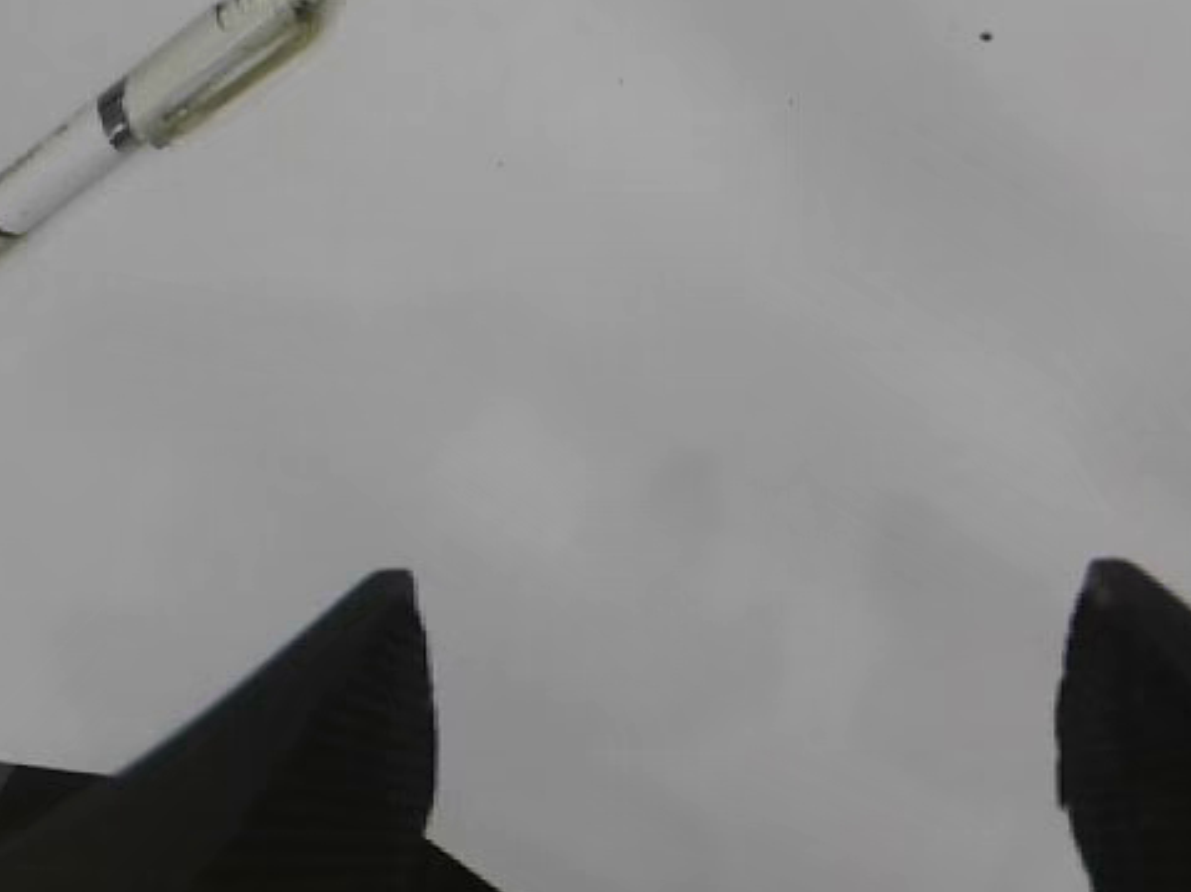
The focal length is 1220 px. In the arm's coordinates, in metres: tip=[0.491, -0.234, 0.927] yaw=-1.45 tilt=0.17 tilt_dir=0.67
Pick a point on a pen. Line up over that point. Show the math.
Pen: at (265, 18)
Going straight down, the gripper lands at: (784, 282)
Gap right in the picture: about -0.102 m
Gap up in the picture: about 0.052 m
Picture right, in the arm's axes = (cos(yaw), sin(yaw)) = (cos(-1.45), sin(-1.45)) = (0.121, -0.993)
Picture up, in the arm's axes = (-sin(yaw), cos(yaw)) = (0.993, 0.121)
Move = gap right * picture right + gap up * picture up = -0.102 * (0.121, -0.993) + 0.052 * (0.993, 0.121) = (0.039, 0.108) m
New position = tip + move = (0.491, -0.234) + (0.039, 0.108) = (0.530, -0.126) m
Distance to move = sqrt(0.039^2 + 0.108^2) = 0.115 m
Lined up before moving (within 0.02 m)? 0.115 >= 0.02, so no
